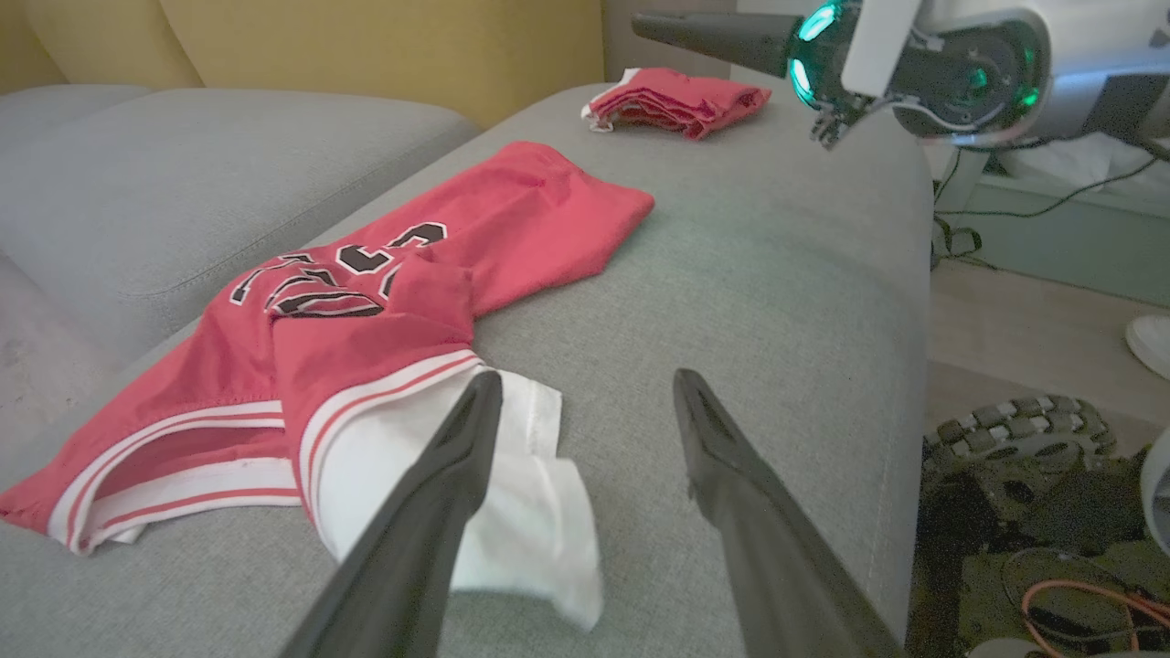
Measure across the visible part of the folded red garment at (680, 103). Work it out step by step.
Actual span ~ 17.1 cm
Endpoints: (594, 96), (757, 110)
Span in pixels = sqrt((757 - 594)**2 + (110 - 96)**2) = 164 px
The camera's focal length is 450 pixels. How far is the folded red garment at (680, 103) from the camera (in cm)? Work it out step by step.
Depth = focal length * actual span / span in pixels = 450 * 17.1 / 164 = 46.9 cm
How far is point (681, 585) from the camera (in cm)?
17.9
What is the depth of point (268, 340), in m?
0.228
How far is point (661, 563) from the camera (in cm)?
18.4
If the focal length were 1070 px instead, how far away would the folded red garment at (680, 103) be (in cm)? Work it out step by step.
Depth = focal length * actual span / span in pixels = 1070 * 17.1 / 164 = 111.6 cm
